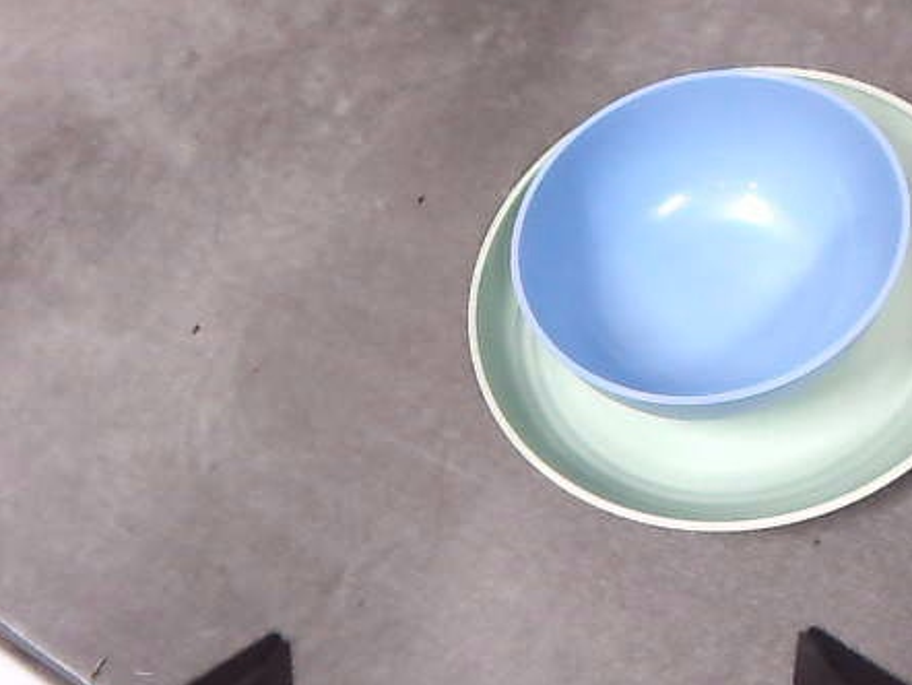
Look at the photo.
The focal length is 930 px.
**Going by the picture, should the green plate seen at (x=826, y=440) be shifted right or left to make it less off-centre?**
left

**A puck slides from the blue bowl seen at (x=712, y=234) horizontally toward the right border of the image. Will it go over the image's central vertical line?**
no

